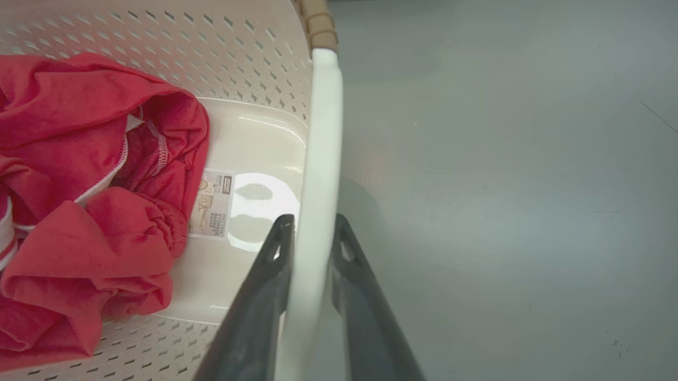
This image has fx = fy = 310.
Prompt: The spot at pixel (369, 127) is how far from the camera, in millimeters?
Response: 249 millimeters

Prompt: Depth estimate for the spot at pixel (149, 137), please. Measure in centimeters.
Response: 22.5 centimeters

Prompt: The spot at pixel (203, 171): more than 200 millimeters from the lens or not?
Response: yes

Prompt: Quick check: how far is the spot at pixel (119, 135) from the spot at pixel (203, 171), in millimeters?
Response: 62 millimeters

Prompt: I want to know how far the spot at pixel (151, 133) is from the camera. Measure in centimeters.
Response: 22.5 centimeters

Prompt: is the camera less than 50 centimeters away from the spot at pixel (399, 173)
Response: yes

